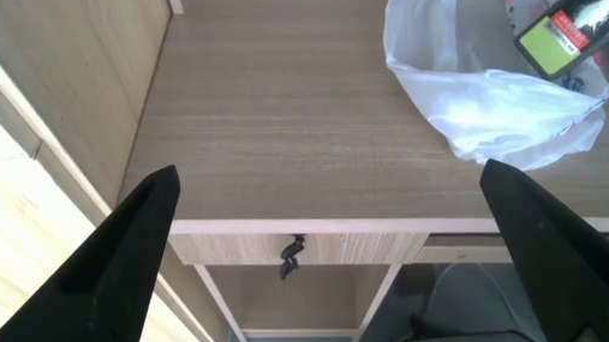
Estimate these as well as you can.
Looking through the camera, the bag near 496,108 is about 368mm away.
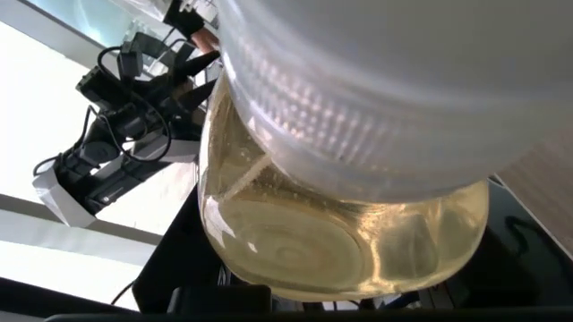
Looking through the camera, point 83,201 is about 622mm away.
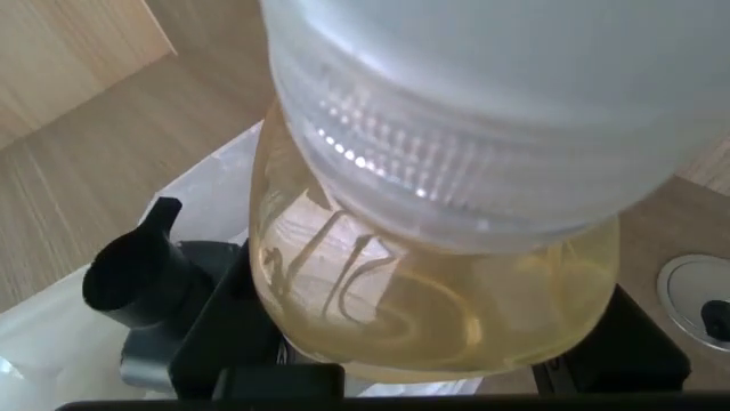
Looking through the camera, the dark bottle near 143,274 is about 131mm away.
